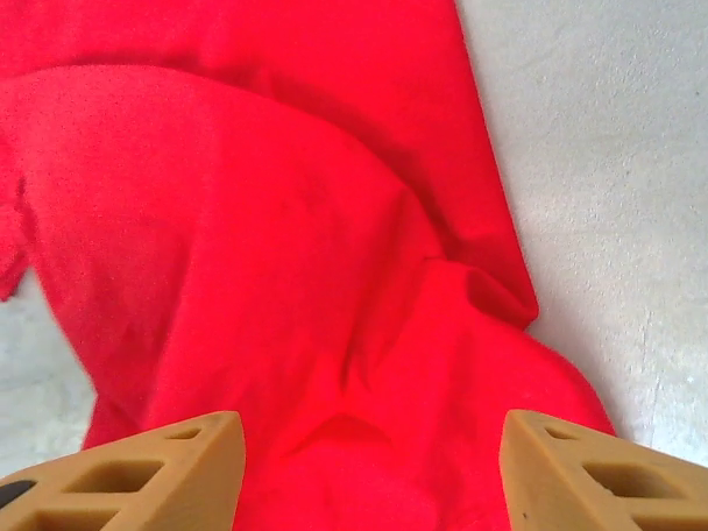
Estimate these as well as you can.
How far is the red cloth at (254, 206) laterally from where the fingertips are, in centimeters?
Answer:
left 5.8 centimetres
